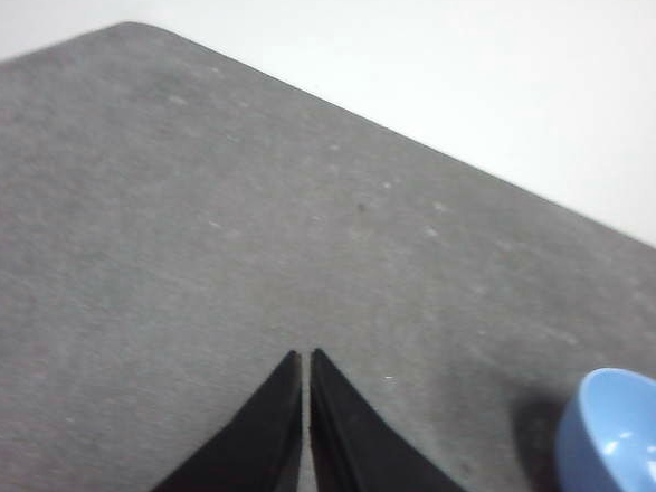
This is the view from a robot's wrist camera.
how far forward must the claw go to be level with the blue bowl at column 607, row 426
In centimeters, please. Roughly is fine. 15 cm
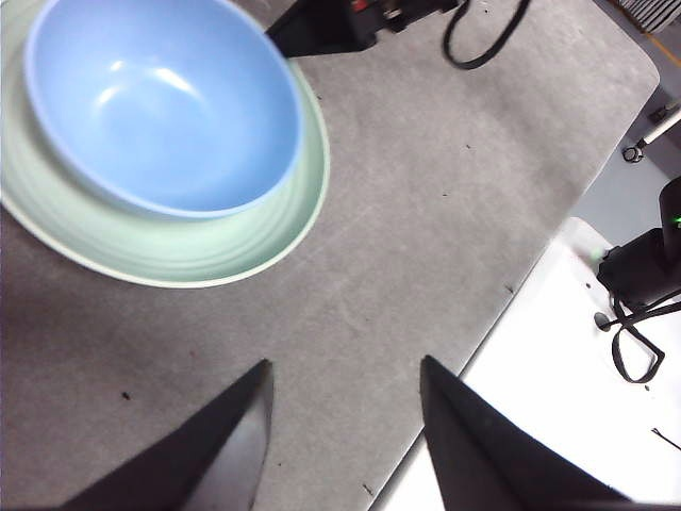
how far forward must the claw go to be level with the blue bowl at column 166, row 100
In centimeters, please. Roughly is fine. 25 cm
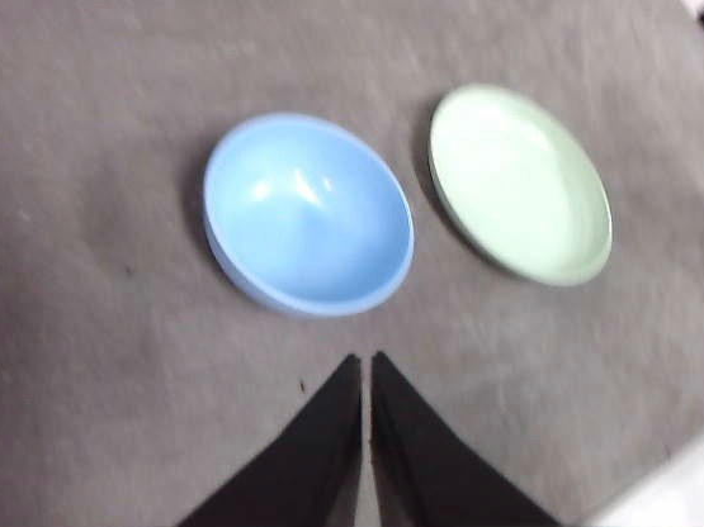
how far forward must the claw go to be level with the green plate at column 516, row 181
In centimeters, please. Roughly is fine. 42 cm
